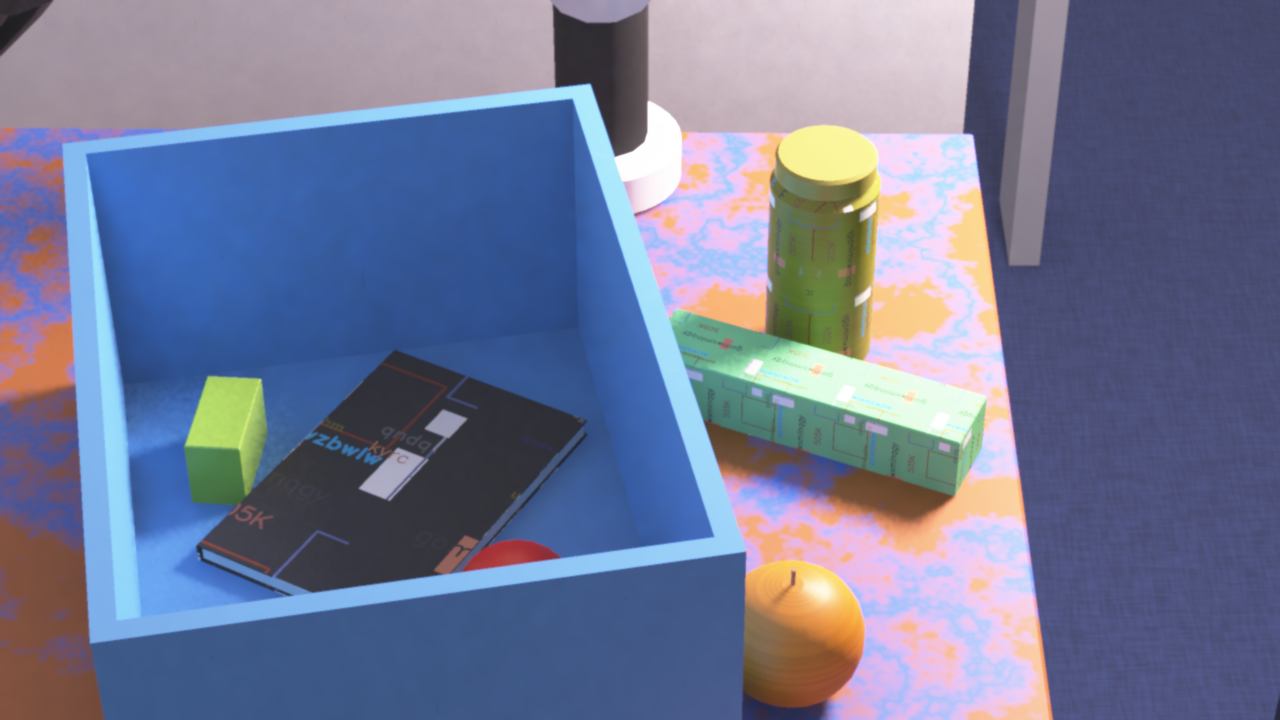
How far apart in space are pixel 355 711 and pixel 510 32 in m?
0.779

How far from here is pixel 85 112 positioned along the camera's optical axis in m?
1.973

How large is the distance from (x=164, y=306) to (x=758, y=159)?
42.8 cm

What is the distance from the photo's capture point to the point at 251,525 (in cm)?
148.5

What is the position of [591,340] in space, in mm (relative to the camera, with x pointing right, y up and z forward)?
(-29, 12, 1587)

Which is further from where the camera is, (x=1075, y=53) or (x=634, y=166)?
(x=1075, y=53)

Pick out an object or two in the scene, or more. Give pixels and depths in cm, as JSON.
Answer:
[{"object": "book", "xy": [394, 483], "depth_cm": 151.2}]

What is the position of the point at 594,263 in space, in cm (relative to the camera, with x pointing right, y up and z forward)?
(-2.6, 5.5, 153.2)

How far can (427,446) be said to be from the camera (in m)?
1.536

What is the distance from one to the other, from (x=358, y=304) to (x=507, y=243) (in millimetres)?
96

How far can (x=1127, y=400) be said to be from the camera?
299.8cm

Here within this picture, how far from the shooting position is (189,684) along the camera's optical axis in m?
1.224

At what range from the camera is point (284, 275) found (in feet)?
5.156

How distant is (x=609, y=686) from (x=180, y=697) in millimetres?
202

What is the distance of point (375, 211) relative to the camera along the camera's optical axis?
155.6 centimetres

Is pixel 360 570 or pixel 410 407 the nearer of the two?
pixel 360 570

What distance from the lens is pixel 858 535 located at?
1.498 metres

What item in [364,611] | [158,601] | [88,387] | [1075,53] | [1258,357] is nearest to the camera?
[364,611]
